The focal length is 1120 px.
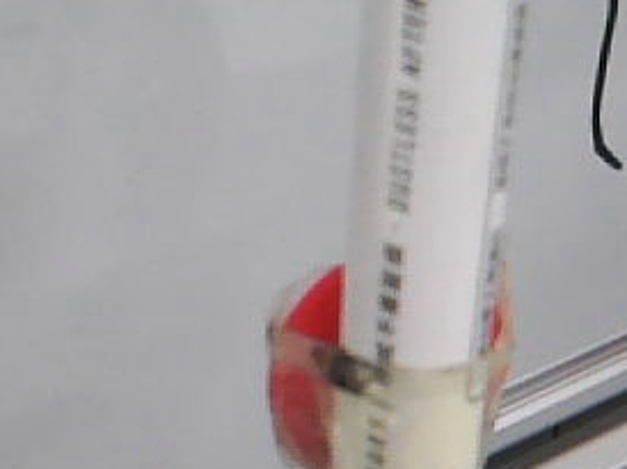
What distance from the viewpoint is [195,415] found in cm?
24.6

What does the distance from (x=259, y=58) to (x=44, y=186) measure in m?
0.043

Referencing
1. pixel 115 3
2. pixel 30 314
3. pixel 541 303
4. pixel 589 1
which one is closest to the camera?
pixel 115 3

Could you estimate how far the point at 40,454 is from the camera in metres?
0.231

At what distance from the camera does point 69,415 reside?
0.751ft

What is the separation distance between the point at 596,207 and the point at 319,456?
0.171 metres

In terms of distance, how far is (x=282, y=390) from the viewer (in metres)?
0.119

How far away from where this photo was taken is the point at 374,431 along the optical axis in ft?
0.341

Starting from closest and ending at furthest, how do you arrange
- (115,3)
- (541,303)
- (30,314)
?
(115,3)
(30,314)
(541,303)

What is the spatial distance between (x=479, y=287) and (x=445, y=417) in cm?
1.3

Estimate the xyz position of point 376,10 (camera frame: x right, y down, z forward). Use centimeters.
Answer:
(0.5, -1.8, 9.4)

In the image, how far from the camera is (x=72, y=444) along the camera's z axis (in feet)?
0.768

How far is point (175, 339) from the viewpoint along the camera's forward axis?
0.757ft

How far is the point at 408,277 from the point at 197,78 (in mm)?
109

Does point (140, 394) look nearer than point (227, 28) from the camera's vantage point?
No

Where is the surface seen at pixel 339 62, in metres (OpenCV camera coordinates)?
(0.005, -0.032, 0.210)

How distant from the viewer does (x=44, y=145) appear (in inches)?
7.58

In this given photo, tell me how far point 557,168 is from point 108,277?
10.5cm

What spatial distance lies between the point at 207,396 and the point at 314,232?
44 mm

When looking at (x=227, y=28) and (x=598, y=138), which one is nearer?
(x=227, y=28)

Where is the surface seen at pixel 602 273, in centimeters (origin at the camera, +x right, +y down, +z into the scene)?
(7.5, 1.0, 28.6)

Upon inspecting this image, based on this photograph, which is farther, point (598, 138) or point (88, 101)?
point (598, 138)

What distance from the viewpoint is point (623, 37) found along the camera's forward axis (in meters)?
0.242
